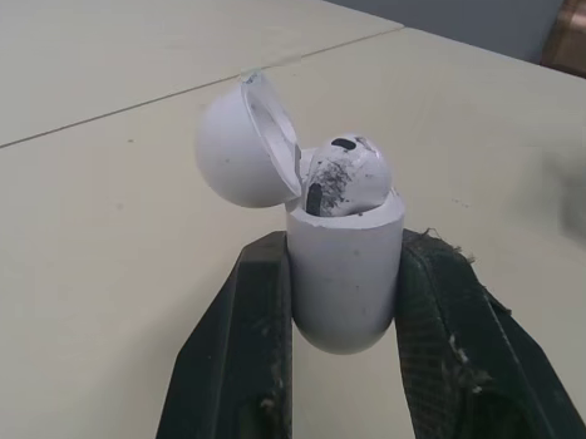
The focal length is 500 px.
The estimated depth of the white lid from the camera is 73 millimetres.
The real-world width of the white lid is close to 17 millimetres.
